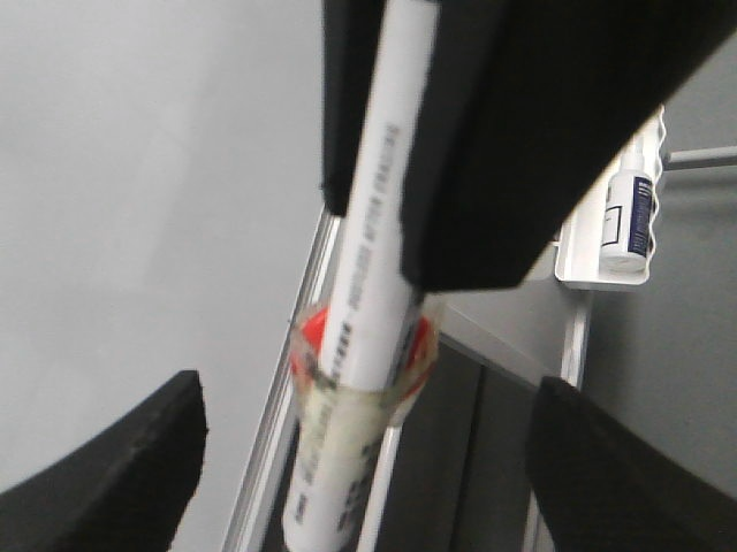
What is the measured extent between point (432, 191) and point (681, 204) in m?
1.105

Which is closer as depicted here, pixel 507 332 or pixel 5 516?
pixel 5 516

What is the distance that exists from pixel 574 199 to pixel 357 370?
0.125 ft

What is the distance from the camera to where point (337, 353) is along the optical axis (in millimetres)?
83

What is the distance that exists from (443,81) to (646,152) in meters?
0.590

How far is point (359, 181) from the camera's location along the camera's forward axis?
7.4 cm

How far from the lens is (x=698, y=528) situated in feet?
0.221

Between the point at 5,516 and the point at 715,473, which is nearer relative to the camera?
the point at 5,516

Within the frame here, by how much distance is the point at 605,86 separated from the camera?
0.063 meters

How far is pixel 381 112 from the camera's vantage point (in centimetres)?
6.9

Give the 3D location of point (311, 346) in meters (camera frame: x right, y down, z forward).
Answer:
(-0.009, 0.015, 0.093)

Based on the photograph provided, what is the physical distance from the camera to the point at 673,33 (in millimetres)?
63

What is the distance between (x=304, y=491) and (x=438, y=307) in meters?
0.040

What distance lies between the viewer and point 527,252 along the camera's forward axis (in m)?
0.074

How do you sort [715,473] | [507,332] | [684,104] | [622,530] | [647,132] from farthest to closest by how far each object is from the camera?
[684,104] > [715,473] > [647,132] > [507,332] > [622,530]

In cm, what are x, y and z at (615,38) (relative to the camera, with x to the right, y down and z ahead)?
(2.6, -2.2, 6.0)

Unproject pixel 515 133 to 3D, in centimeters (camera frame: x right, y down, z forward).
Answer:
(1.6, -1.3, 6.1)

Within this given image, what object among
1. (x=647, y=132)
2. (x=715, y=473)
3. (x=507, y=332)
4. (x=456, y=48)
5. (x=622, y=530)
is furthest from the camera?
(x=715, y=473)

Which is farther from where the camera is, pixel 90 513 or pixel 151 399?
pixel 151 399

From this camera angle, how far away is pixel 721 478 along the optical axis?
0.828 metres

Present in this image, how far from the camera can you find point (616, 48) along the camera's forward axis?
6.1cm

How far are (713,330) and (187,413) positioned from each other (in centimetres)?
100.1
